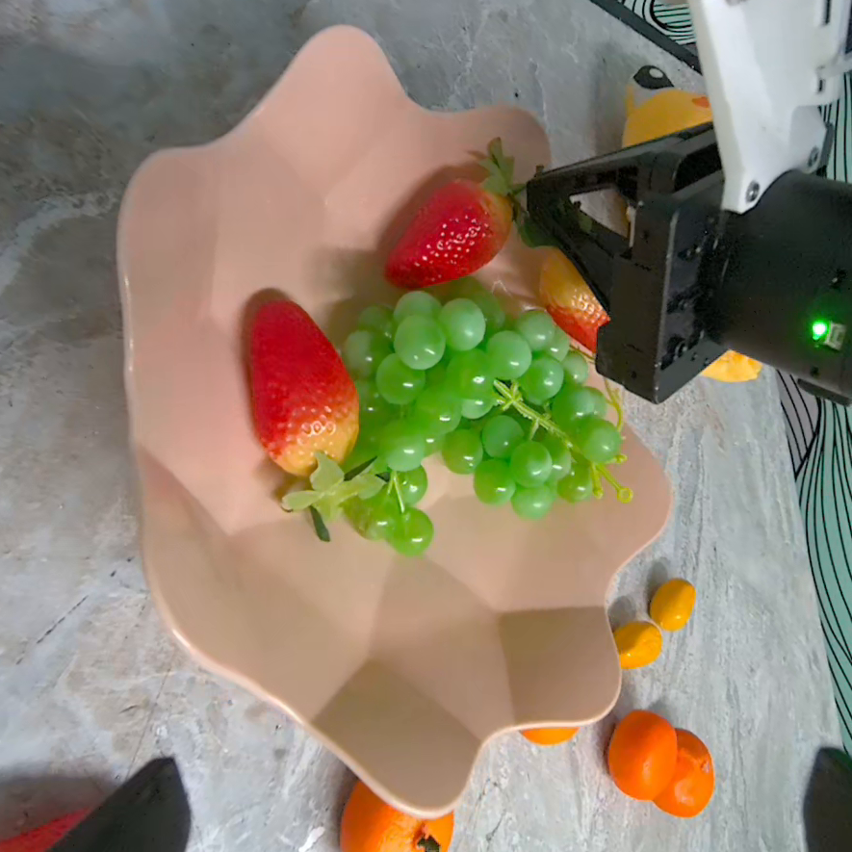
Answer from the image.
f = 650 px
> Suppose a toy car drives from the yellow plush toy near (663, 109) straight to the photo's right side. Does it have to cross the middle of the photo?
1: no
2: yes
1
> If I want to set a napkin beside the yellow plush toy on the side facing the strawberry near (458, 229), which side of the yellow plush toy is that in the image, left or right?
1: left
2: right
1
